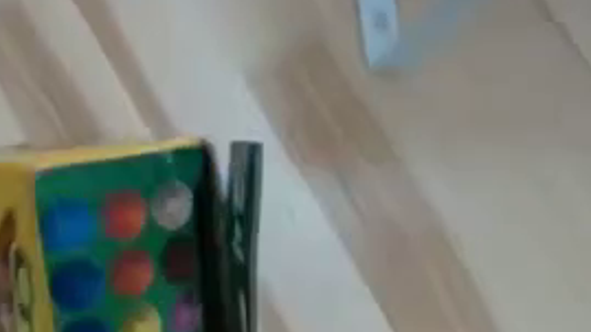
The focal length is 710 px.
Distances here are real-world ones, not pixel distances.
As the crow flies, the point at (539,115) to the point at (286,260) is 12.5 cm.
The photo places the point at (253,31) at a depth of 30.2 cm.
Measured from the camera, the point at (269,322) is 26.6 cm away.
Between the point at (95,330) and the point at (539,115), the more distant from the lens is the point at (539,115).
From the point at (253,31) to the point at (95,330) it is 21.7 cm.
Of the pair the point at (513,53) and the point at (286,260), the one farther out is the point at (513,53).
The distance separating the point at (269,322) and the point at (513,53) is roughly 15.5 cm.
